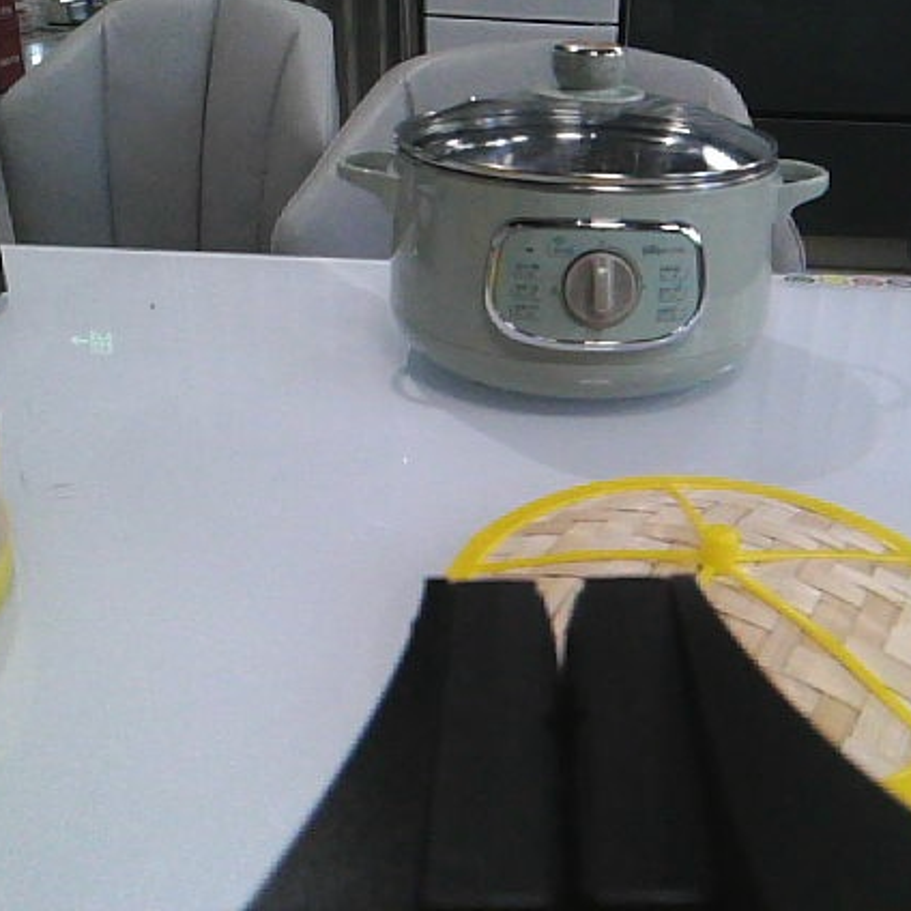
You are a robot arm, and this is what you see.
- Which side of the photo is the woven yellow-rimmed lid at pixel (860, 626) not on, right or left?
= left
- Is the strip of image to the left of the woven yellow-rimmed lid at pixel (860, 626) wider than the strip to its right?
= yes
